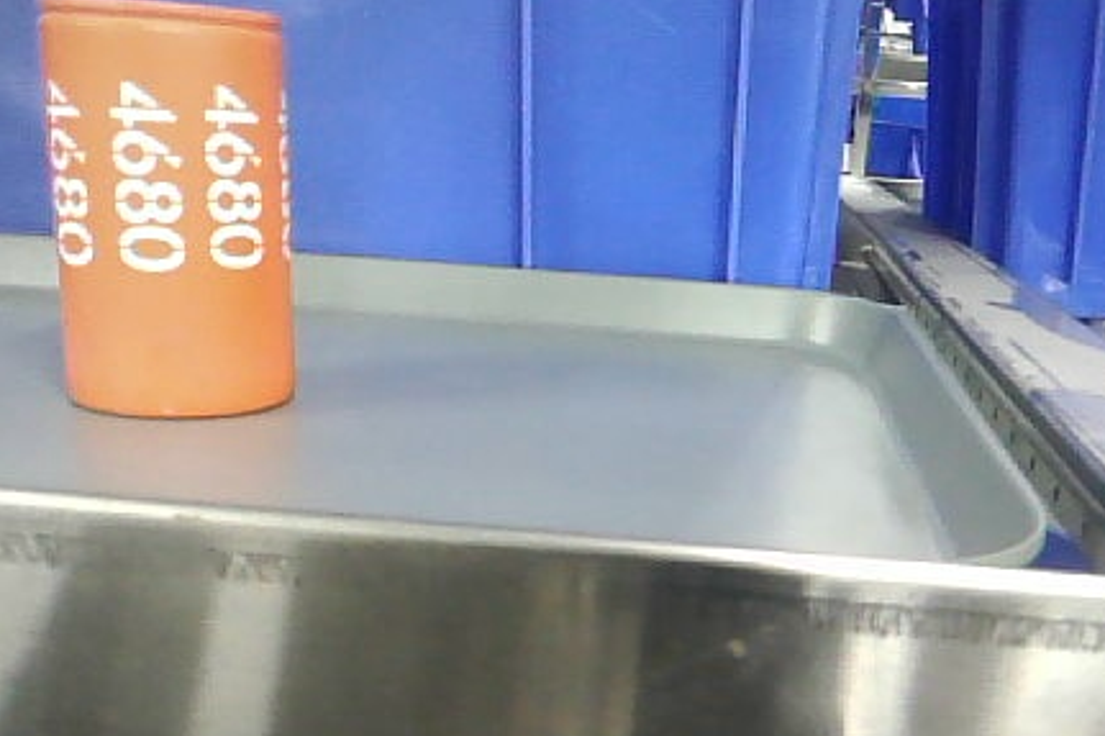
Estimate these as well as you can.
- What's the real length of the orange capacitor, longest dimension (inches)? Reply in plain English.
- 3.2 inches, roughly.
